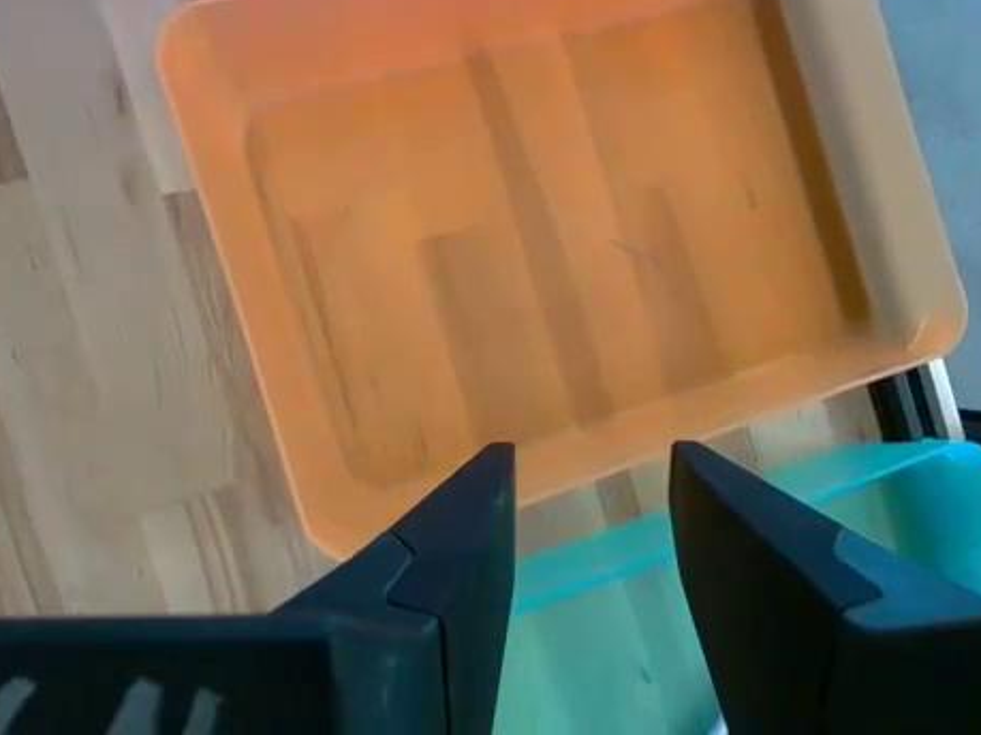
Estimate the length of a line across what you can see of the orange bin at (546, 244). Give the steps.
Actual size: about 27.9 cm
Edges: (234, 290), (900, 92)
Size in pixels = sqrt((900 - 234)^2 + (290 - 92)^2) = 695 px
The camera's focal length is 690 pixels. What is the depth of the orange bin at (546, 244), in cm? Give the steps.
Distance from the camera = focal length * actual size / size in pixels = 690 * 27.9 / 695 = 27.7 cm
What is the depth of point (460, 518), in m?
0.08
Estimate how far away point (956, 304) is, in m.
0.27
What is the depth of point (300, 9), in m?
0.23
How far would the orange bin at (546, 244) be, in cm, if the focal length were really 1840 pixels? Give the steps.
Distance from the camera = focal length * actual size / size in pixels = 1840 * 27.9 / 695 = 73.9 cm
